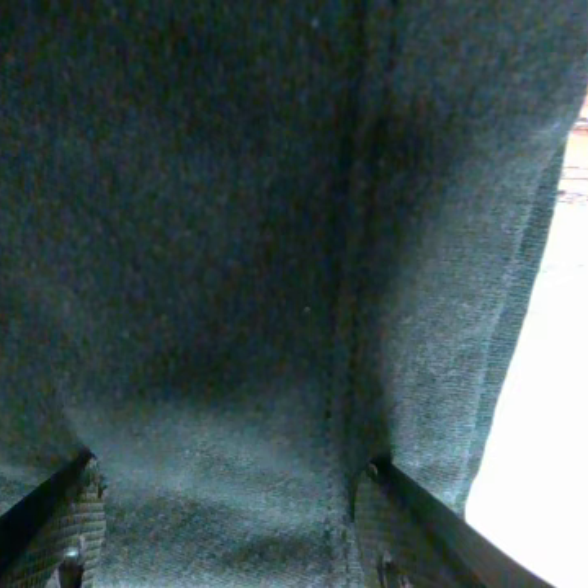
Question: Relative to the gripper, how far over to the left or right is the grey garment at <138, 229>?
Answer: left: 1.4cm

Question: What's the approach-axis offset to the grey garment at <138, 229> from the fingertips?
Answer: 0.5cm

